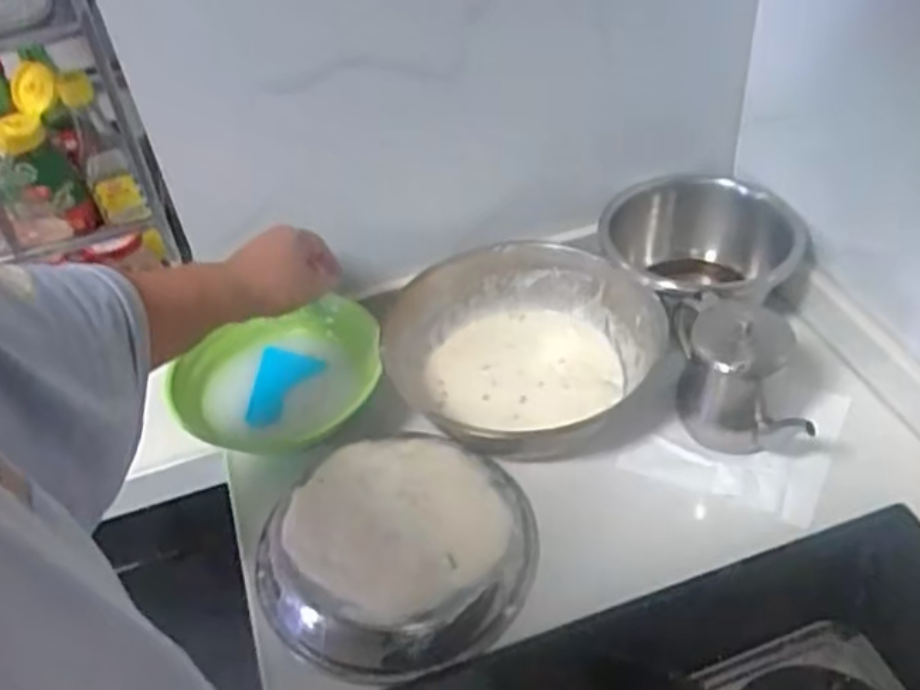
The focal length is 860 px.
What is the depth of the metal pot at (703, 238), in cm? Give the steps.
Edges: (598, 225), (808, 244)
Actual size ≈ 21.3 cm
Size in pixels = √((808 - 598)² + (244 - 225)²) = 211 px
Distance = focal length · actual size / size in pixels = 860 · 21.3 / 211 = 86.8 cm
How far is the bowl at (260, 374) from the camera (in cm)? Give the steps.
Edges: (173, 413), (380, 351)
Actual size ≈ 20.5 cm
Size in pixels = √((380 - 173)² + (413 - 351)²) = 216 px
Distance = focal length · actual size / size in pixels = 860 · 20.5 / 216 = 81.6 cm
